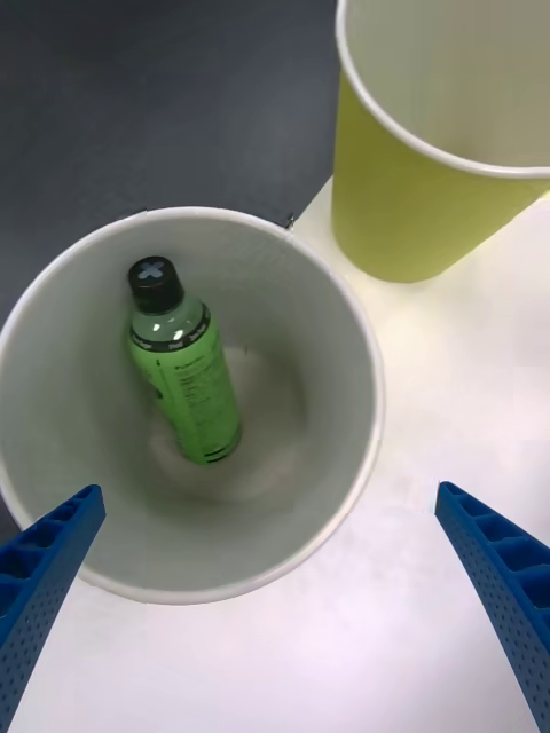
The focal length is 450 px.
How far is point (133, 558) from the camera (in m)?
0.24
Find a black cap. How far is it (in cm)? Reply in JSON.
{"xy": [154, 286], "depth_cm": 26.6}
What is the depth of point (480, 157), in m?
0.45
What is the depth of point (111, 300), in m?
0.29
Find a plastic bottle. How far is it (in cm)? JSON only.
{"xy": [171, 337], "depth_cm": 29.0}
